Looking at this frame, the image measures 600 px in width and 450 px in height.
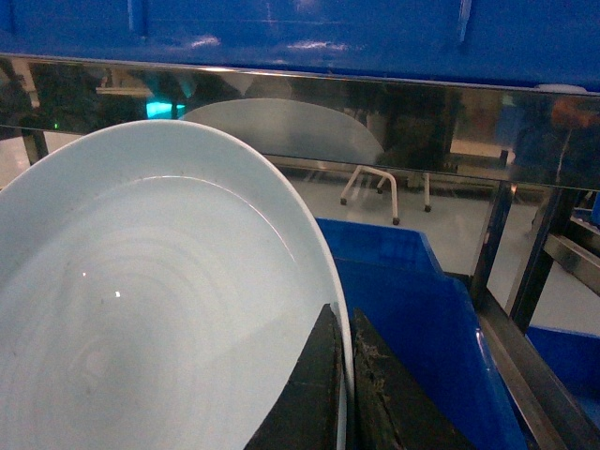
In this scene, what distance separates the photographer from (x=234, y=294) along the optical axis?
0.401 ft

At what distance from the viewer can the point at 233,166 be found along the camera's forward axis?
0.122 m

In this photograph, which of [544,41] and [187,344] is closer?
[187,344]

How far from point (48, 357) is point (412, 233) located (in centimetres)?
95.9

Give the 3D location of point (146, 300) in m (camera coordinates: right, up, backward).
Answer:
(-0.056, -0.024, -0.132)

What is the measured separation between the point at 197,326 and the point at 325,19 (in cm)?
16.6

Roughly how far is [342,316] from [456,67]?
0.519ft

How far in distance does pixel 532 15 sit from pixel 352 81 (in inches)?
3.46

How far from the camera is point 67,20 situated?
0.760 feet

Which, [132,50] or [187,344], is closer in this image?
[187,344]

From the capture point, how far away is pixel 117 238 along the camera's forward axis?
0.145m

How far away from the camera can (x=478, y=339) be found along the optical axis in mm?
409

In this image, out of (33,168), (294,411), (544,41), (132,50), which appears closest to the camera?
(294,411)

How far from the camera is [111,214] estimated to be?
148mm

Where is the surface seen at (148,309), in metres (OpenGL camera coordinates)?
(-0.055, -0.027, -0.131)

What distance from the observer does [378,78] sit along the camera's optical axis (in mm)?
196

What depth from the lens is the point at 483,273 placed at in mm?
934

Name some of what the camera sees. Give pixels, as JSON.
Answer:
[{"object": "steel rail", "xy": [300, 104]}, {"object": "blue tray", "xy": [412, 347]}]
